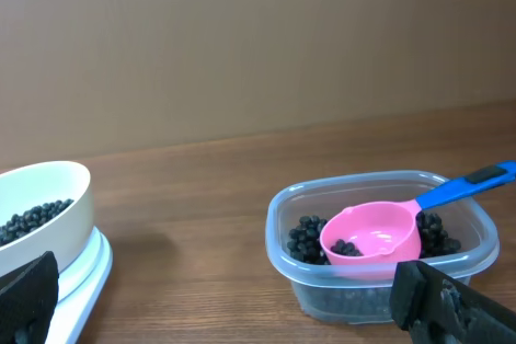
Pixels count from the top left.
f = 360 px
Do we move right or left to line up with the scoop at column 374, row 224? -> Easy: right.
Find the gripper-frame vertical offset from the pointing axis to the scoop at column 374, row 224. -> The gripper should go 10.7 cm down.
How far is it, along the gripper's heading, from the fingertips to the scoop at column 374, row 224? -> Estimated 16.6 cm.
